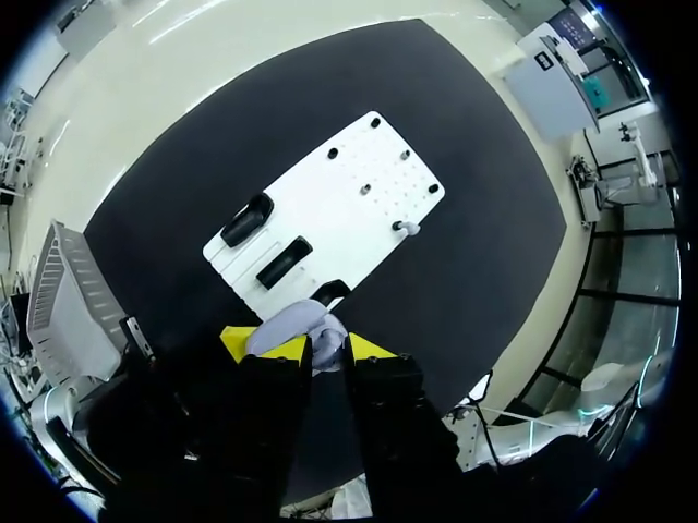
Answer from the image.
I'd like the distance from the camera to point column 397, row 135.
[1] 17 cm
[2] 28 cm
2
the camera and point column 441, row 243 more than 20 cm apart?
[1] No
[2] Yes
2
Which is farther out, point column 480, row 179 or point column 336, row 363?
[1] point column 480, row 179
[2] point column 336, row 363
1
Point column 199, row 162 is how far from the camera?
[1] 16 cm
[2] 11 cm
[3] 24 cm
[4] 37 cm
3
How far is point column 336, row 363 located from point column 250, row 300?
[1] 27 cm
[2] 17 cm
2
